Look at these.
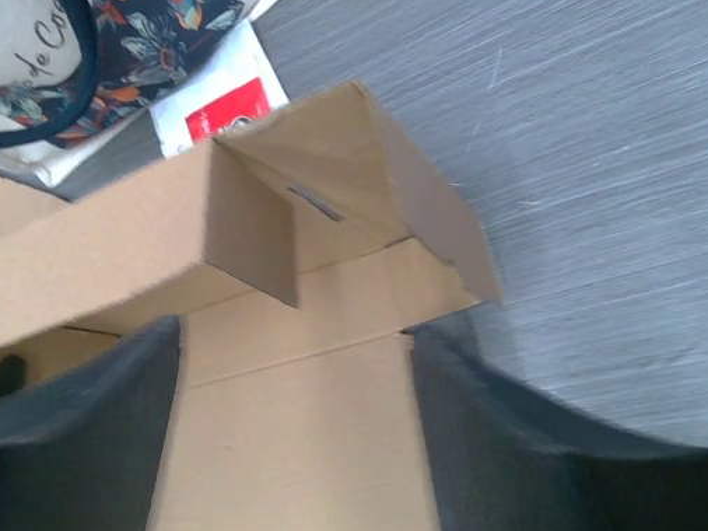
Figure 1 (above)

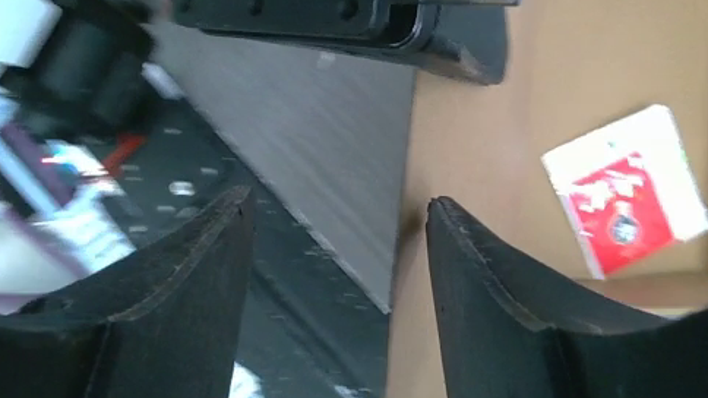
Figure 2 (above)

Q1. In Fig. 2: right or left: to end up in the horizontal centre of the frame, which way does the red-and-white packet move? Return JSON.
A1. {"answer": "left"}

